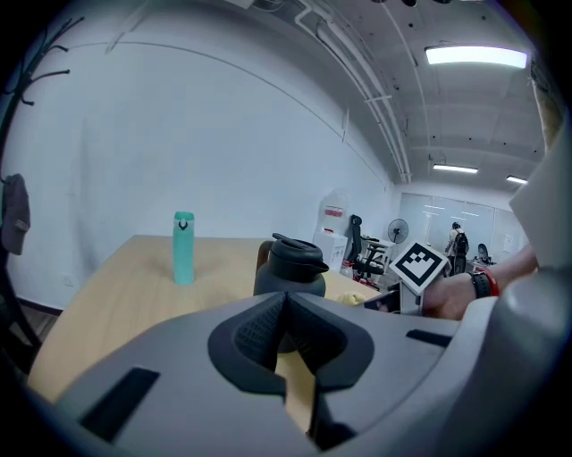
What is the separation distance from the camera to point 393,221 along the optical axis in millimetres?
4194

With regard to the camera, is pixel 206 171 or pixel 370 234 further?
pixel 370 234

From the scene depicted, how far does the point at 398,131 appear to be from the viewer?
1.96 metres

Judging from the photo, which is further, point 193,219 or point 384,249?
point 384,249

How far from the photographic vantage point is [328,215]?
5.184 feet

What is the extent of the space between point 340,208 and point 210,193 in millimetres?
1325

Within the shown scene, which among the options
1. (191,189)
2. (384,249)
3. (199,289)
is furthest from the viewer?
(384,249)

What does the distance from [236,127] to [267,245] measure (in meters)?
1.09

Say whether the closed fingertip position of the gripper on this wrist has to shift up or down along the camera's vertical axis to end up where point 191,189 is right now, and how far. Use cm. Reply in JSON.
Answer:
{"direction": "up", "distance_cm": 30.8}

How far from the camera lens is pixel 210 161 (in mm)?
846

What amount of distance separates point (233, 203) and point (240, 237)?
0.29m

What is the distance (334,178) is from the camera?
70.42 inches

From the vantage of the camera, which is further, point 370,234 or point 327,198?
point 370,234

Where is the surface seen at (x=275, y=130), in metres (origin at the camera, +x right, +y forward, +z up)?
(-0.132, 1.123, 0.906)

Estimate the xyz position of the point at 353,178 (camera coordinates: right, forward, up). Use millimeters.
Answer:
(1092, 2133, 832)

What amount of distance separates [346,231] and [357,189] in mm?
811

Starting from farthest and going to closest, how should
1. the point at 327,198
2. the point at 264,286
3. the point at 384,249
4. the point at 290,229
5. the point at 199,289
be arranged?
the point at 384,249, the point at 327,198, the point at 290,229, the point at 199,289, the point at 264,286

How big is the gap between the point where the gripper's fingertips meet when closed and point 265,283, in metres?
0.14

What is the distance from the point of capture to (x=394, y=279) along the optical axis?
2821 mm

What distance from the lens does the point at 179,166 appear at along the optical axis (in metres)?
0.72

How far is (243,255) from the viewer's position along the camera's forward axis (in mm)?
718

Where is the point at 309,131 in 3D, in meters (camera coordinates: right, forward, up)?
(0.231, 1.381, 1.104)

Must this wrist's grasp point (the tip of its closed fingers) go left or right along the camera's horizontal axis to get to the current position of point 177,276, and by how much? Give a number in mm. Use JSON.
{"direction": "left", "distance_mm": 385}

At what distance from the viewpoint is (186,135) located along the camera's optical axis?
0.70 m

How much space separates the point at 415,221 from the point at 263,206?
5.28 m

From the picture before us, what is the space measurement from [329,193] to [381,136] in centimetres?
319.1

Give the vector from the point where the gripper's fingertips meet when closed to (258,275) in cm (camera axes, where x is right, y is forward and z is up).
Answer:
(-6.9, 14.5, -4.3)
